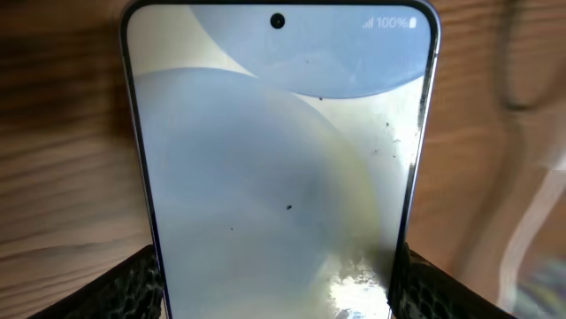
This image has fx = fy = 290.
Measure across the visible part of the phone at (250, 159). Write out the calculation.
Actual size ≈ 7.2 cm
Endpoints: (140, 159), (418, 159)
Size in pixels = 418 − 140 = 278 px
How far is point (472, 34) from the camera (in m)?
0.199
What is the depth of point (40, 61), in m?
0.093
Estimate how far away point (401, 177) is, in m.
0.076
